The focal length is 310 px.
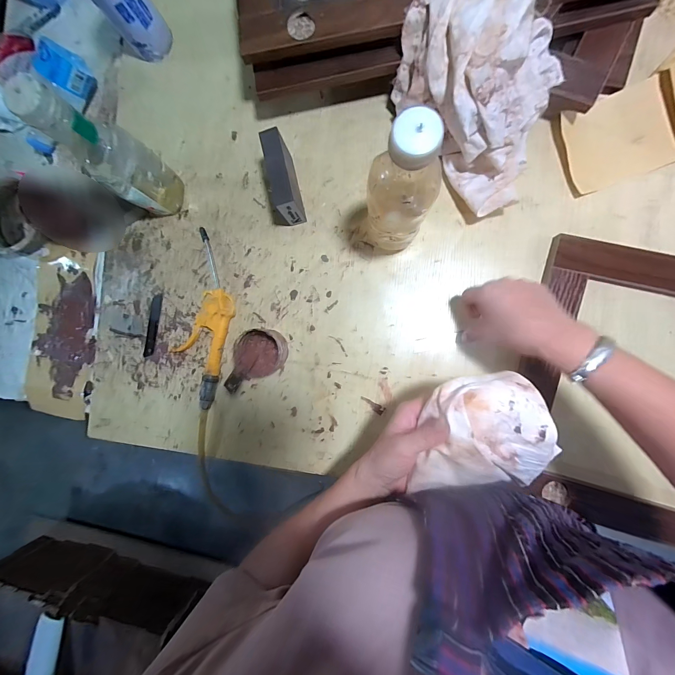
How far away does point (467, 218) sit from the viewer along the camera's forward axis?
0.42 meters

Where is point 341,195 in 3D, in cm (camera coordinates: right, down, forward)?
(0.6, -20.7, 44.9)

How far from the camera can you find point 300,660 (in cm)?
17.5

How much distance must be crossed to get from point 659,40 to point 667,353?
1.317 feet

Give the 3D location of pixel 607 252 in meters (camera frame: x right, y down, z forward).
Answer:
(0.329, -0.103, 0.374)

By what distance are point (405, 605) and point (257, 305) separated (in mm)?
380

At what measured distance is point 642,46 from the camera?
39.2cm

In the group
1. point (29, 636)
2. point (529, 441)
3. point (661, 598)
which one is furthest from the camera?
point (29, 636)

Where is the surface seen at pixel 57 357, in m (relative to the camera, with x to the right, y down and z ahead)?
(-0.464, 0.033, 0.510)

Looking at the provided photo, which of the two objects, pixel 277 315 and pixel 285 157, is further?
pixel 277 315

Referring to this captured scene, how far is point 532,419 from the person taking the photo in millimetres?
273

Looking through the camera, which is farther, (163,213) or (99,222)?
(99,222)

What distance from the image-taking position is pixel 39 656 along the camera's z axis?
111.6 centimetres

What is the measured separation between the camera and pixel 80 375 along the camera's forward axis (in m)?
0.50

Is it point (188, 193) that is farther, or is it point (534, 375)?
point (188, 193)

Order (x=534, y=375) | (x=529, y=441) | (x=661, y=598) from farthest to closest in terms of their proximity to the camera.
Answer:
(x=534, y=375) → (x=529, y=441) → (x=661, y=598)

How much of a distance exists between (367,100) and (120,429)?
2.065 ft

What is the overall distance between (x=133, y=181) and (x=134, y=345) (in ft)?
0.78

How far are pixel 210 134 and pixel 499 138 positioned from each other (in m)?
0.41

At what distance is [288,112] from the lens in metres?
0.45

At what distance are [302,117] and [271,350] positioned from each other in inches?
13.65

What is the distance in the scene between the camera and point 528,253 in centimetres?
41.4

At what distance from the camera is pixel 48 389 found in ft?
1.66
